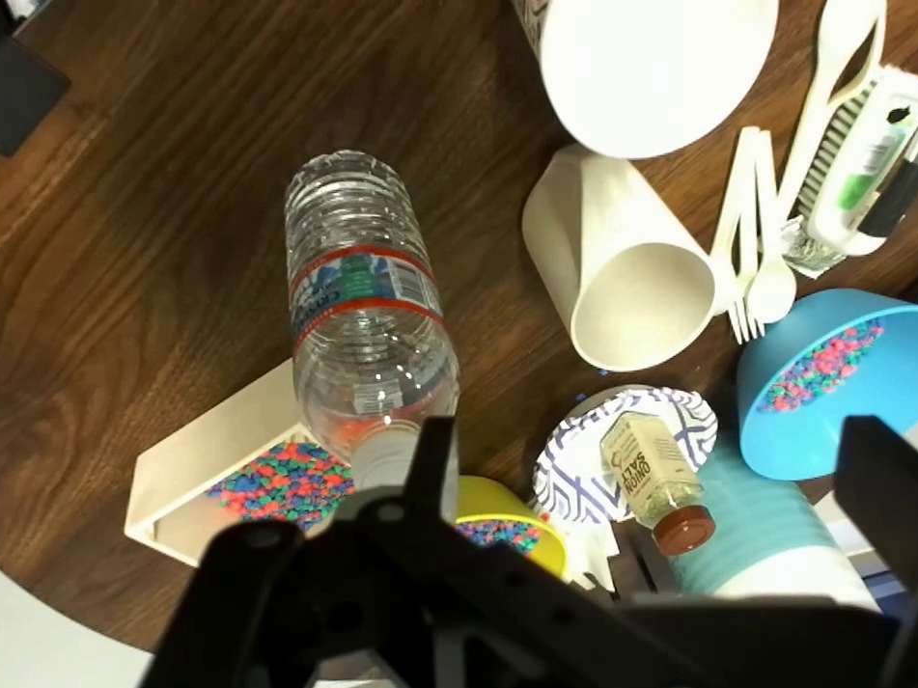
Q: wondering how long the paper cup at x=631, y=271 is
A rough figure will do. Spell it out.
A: thirteen centimetres
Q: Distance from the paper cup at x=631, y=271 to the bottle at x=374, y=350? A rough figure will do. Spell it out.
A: eighteen centimetres
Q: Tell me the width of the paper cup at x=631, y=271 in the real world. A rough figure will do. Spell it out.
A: seven centimetres
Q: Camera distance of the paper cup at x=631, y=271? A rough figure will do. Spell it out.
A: thirty-nine centimetres
